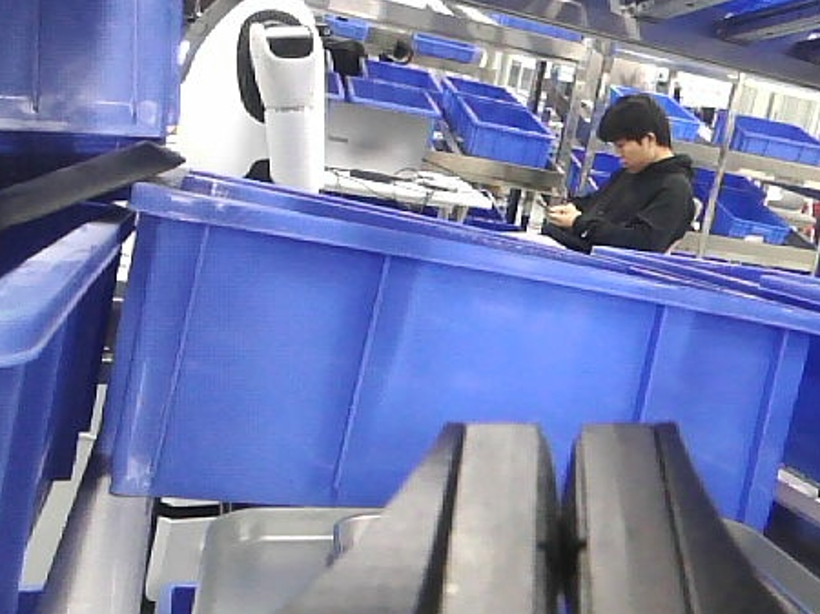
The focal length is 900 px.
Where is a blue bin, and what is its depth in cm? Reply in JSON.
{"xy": [410, 330], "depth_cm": 55.6}
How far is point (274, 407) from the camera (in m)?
0.530
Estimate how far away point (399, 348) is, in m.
0.554
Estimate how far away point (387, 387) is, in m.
0.553
